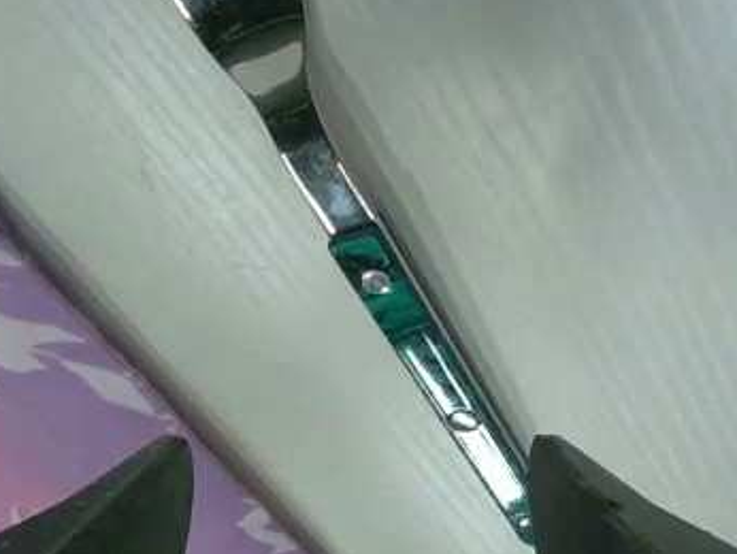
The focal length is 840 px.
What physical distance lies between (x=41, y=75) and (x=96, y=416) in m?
0.101

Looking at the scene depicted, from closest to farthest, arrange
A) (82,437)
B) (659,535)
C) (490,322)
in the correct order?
(659,535) < (490,322) < (82,437)

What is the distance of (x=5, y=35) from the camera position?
169 millimetres

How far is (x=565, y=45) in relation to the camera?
0.148 metres

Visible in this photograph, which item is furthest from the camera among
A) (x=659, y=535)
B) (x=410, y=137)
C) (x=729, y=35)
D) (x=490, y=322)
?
(x=490, y=322)

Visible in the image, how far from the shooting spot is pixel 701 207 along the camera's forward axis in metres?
0.162

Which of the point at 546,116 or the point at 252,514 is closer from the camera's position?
the point at 546,116

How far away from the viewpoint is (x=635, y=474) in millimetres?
213

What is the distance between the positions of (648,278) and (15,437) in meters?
0.186

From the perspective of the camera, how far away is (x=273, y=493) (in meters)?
0.247

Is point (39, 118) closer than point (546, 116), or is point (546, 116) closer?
point (546, 116)

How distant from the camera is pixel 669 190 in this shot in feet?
0.530

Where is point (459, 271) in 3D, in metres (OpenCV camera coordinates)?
(0.020, -0.001, 0.183)

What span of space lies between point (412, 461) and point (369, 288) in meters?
0.068

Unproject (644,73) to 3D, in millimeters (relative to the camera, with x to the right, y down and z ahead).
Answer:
(49, -36, 149)

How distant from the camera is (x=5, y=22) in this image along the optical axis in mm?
167

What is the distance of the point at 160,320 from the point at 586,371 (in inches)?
4.14

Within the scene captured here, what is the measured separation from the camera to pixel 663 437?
203 mm

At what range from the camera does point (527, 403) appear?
0.204m

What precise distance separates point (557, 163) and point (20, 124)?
0.113 metres

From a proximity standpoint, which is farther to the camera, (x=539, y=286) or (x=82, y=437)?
(x=82, y=437)

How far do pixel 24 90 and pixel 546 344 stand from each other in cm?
12.5

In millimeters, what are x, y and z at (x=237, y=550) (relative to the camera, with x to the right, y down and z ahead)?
(-42, 88, 263)
